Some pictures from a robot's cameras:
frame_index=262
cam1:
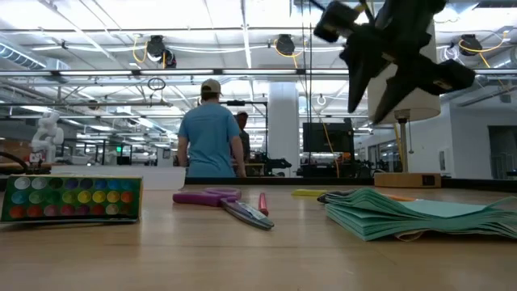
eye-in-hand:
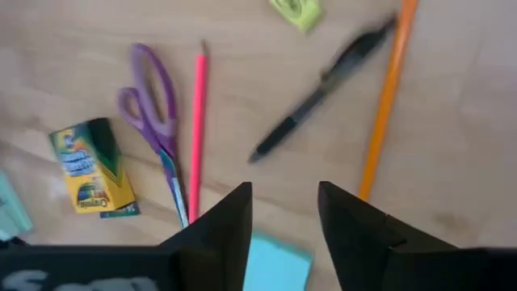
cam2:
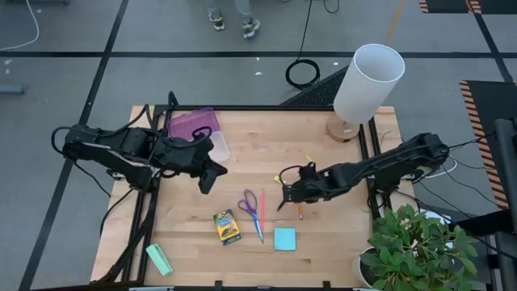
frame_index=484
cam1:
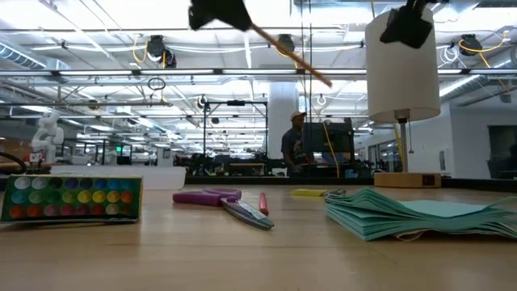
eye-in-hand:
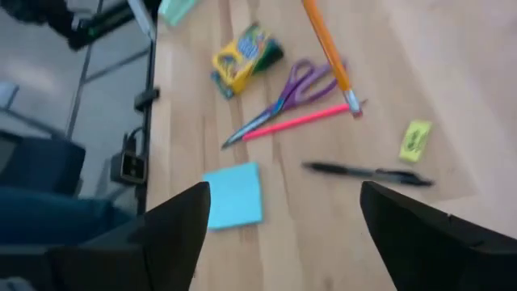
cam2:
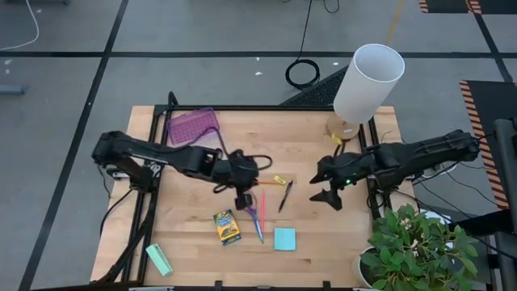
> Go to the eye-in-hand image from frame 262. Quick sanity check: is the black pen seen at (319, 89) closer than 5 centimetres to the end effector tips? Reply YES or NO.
NO
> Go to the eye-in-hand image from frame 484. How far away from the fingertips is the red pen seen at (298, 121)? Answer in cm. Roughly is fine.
25 centimetres
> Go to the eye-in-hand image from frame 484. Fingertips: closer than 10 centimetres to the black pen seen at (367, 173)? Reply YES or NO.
NO
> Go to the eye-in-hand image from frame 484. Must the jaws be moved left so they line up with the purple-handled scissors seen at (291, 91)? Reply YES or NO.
NO
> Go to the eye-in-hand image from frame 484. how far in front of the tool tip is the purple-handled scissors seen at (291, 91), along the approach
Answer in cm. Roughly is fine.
28 centimetres
